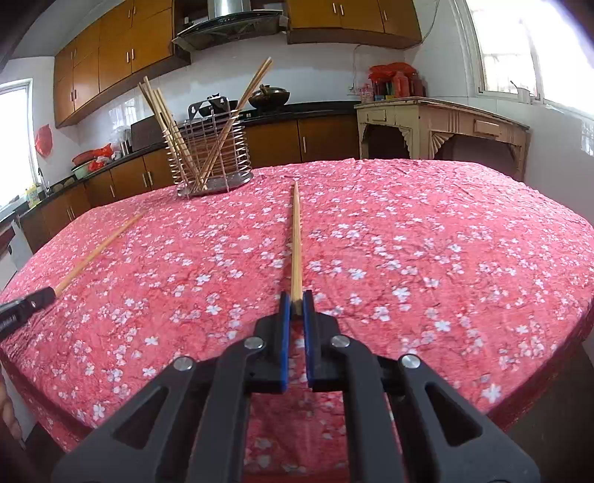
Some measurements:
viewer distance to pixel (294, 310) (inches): 4.8
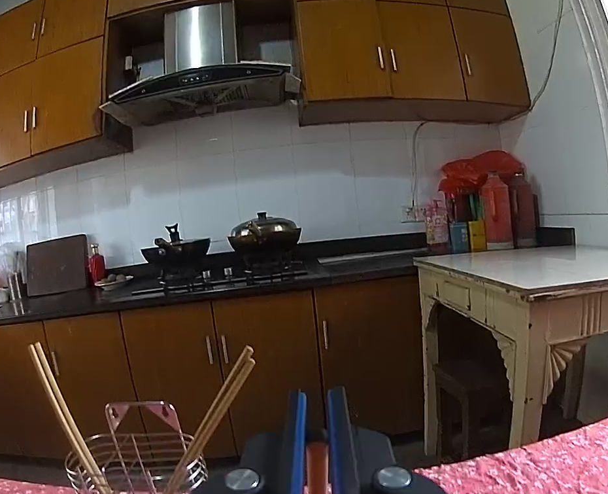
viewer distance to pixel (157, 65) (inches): 76.0
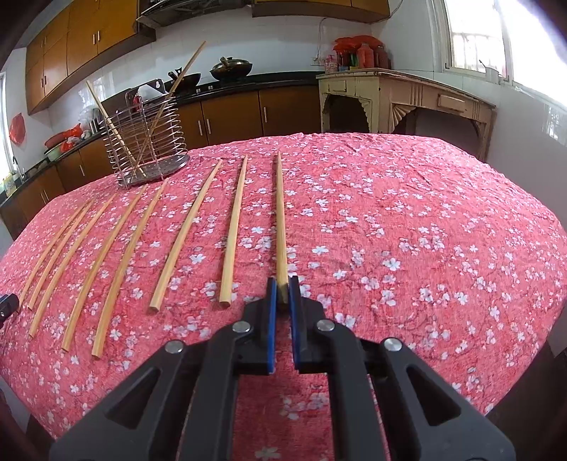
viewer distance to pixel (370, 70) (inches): 21.4
